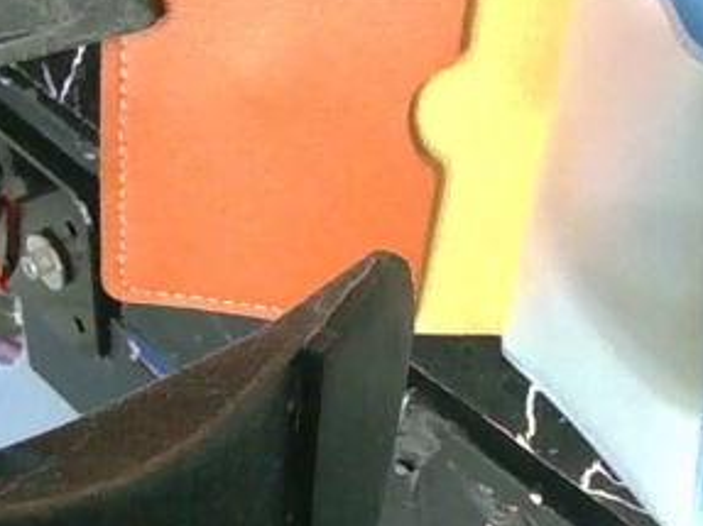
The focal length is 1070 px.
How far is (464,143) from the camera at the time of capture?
0.183 m

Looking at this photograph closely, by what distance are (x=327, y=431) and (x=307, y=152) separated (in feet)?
0.290

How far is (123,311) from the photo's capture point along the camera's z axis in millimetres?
369

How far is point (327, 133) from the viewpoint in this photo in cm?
18.6

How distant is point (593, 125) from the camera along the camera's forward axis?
0.520 ft

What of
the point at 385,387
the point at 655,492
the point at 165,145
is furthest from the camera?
the point at 165,145

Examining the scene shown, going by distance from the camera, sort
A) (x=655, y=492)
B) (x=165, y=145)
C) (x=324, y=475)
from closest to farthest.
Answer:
(x=324, y=475), (x=655, y=492), (x=165, y=145)

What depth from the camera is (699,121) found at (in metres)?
0.134

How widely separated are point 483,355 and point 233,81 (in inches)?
3.44

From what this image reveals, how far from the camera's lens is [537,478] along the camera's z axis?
0.808ft

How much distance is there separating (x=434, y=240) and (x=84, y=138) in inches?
7.04

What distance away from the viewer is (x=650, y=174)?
14.7 cm

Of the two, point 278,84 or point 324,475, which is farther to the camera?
point 278,84

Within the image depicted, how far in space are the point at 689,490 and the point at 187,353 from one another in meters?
0.212

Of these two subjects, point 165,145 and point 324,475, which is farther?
point 165,145

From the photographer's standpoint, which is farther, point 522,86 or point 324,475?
point 522,86

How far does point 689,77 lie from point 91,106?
22.2 cm

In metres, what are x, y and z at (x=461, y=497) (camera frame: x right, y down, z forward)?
(0.028, 0.058, 0.273)

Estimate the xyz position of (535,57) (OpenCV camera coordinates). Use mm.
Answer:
(30, -34, 171)

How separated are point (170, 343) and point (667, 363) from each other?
0.221 meters

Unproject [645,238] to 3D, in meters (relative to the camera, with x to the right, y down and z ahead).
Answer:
(0.043, -0.003, 0.152)

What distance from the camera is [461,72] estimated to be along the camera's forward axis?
0.175 meters

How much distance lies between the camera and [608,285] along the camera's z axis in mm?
164
